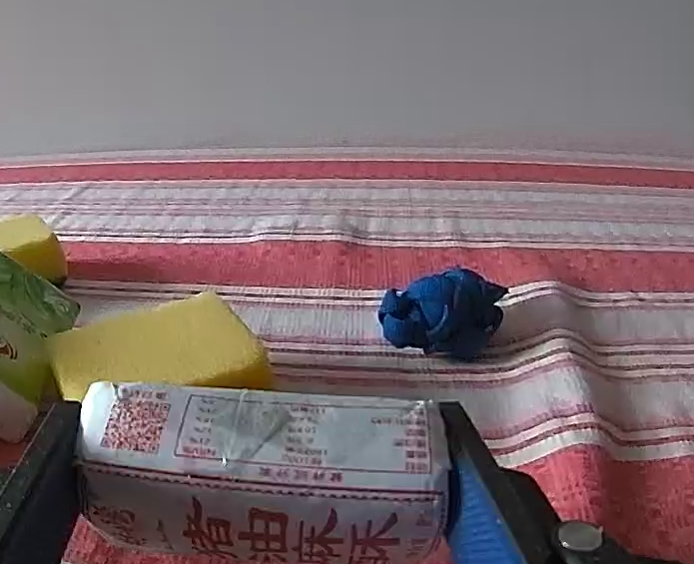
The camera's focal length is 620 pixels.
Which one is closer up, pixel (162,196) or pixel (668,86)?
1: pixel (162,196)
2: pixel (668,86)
1
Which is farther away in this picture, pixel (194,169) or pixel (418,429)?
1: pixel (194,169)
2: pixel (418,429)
1
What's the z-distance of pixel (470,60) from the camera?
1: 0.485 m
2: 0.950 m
1
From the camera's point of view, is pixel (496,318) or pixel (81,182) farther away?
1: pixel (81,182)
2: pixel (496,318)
1
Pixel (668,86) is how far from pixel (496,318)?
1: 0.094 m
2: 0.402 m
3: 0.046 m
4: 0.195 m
2
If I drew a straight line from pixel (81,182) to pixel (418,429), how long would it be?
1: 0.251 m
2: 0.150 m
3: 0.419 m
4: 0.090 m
3
